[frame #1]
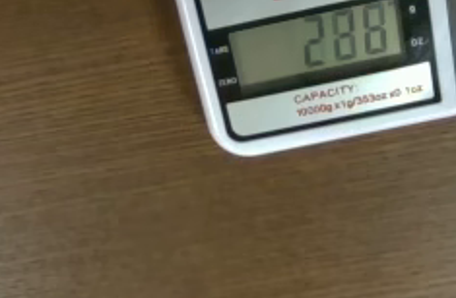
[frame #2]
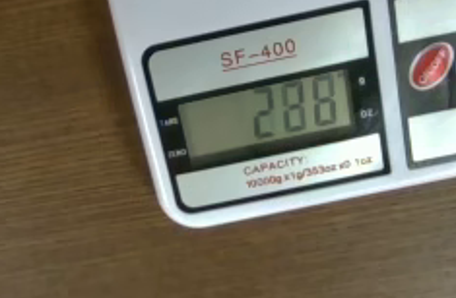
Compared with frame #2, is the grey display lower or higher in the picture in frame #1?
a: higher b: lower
a
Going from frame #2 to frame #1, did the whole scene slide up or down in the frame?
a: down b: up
b
